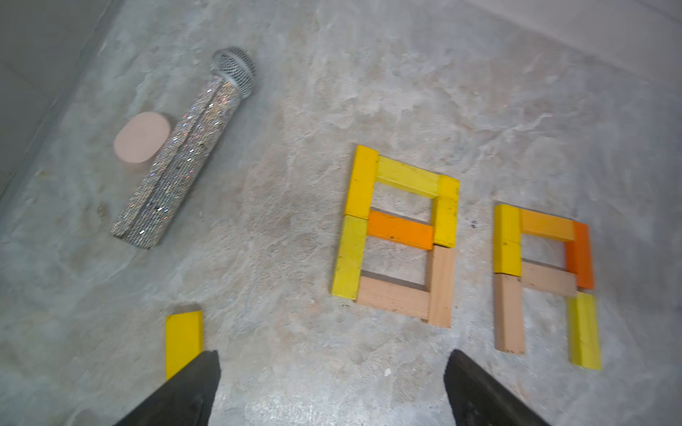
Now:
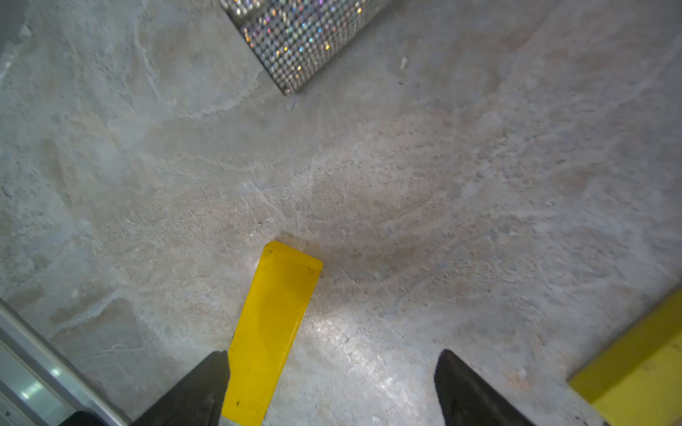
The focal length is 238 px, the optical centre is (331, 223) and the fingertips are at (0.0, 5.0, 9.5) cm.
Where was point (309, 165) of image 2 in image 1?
[176, 271]
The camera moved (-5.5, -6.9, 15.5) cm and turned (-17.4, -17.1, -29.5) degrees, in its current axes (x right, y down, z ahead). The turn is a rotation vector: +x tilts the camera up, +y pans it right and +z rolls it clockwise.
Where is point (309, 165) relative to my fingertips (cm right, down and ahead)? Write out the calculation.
Same point in image 1: (176, 271)
Lens distortion: small, but non-square pixels can throw off triangulation
Depth ≈ 11.8 cm
Right of the camera ≈ -1.1 cm
Down from the camera ≈ -2.7 cm
From the fingertips = (right, down, depth) - fingertips = (-1.1, -2.7, 11.8) - (0.0, 5.0, 9.5) = (-1.1, -7.7, 2.3) cm
Is that point where the fingertips would close? no
